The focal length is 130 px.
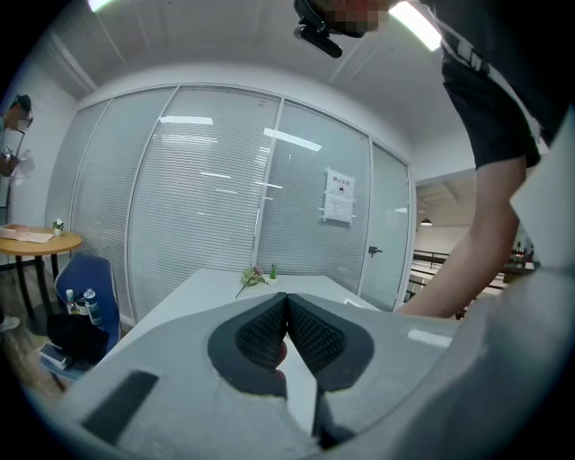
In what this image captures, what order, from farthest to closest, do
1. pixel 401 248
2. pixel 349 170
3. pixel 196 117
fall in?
pixel 401 248 → pixel 349 170 → pixel 196 117

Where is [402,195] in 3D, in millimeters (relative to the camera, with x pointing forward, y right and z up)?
(1527, 1582, 443)

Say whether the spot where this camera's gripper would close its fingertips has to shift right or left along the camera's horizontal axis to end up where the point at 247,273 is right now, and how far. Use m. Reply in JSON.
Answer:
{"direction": "left", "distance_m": 0.247}

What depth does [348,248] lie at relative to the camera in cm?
124.1

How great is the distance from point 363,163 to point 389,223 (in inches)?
31.30

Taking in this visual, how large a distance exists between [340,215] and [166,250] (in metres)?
1.461

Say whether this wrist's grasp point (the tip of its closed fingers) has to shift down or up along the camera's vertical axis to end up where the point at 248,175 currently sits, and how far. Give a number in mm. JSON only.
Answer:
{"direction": "up", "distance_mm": 444}

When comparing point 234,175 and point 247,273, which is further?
point 234,175

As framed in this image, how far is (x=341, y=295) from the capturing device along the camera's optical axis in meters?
0.745

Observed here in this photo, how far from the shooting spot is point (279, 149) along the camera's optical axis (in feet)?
3.374

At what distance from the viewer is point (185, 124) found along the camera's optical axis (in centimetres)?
79.3

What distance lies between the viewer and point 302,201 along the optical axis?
1.094m

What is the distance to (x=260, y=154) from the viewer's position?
38.78 inches

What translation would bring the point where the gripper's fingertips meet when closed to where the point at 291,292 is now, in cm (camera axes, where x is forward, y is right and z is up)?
(61.7, 1.4, -31.7)

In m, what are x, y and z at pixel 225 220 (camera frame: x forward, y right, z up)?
(0.930, -0.445, 0.050)

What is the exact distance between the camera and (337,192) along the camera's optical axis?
1183mm

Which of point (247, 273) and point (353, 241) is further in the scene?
point (353, 241)

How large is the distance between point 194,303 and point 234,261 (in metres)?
0.501

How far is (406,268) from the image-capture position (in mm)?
1577

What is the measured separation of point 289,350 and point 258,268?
56.6cm

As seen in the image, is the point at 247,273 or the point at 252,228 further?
the point at 252,228

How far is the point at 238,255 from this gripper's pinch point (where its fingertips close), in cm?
94.2

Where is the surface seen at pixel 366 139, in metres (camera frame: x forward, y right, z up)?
(1.305, 0.924, 1.035)

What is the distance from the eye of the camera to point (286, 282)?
874 millimetres

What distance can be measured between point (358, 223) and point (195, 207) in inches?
56.80

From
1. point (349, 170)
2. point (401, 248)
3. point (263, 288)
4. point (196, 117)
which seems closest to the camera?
point (263, 288)

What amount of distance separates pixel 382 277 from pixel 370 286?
8.89 inches
